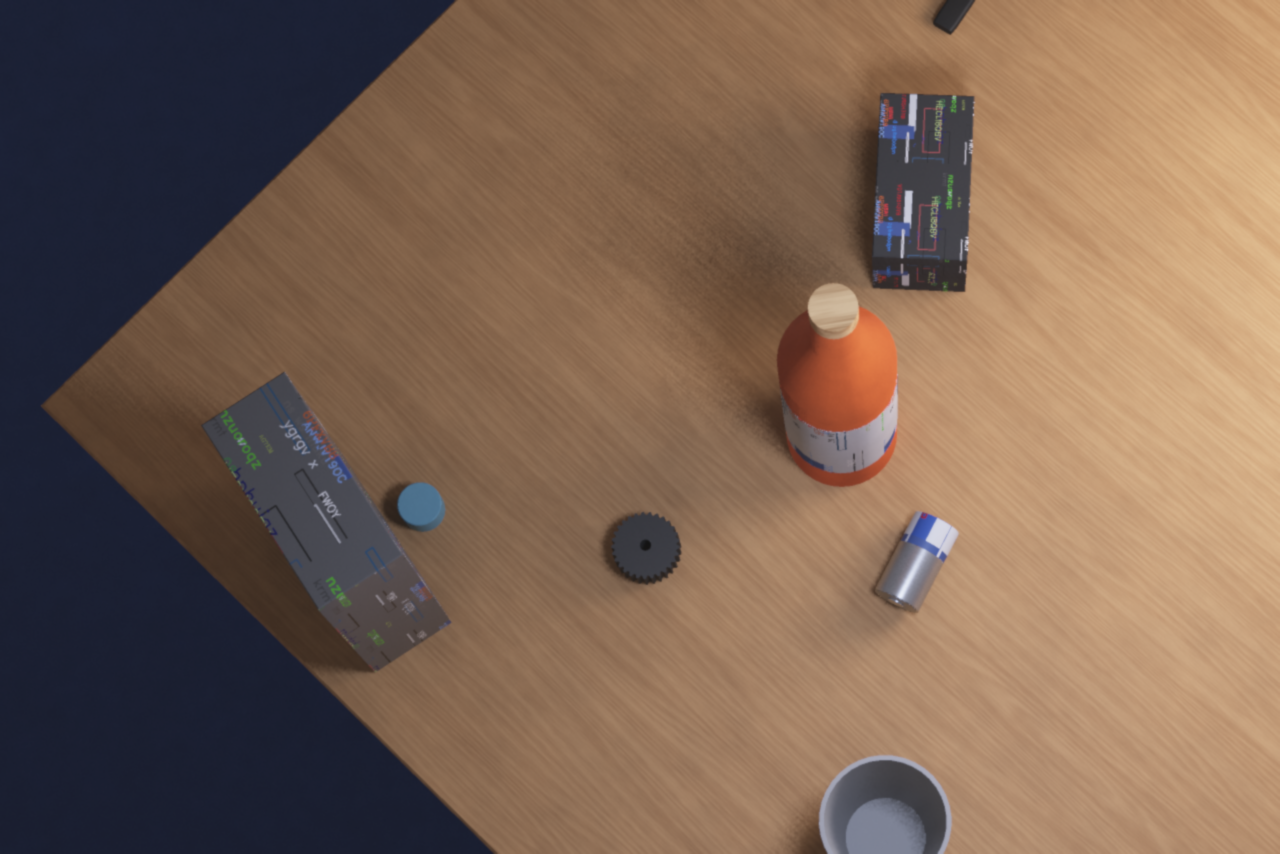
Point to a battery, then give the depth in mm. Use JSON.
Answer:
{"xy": [916, 562], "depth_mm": 2099}

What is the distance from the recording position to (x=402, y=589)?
2002 millimetres

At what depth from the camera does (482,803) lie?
211.4 centimetres

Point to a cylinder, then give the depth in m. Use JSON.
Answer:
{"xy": [421, 507], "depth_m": 2.148}

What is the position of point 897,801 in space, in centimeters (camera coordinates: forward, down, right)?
(208.8, 25.0, 17.2)

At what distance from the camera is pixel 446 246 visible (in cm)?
221.7

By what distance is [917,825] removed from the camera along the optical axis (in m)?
2.083

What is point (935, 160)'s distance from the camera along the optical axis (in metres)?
2.126

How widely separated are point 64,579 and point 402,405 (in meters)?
0.892

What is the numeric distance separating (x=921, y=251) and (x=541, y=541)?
1.074ft

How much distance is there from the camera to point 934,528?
210.4 centimetres

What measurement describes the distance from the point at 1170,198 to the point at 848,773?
480mm

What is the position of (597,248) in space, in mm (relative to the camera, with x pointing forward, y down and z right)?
(2207, -126, -30)

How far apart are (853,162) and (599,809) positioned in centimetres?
48.9

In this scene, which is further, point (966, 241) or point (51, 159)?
point (51, 159)

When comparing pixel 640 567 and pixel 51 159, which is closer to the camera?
pixel 640 567

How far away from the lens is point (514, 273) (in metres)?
2.207

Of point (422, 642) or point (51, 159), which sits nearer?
point (422, 642)

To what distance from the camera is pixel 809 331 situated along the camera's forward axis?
1934 millimetres
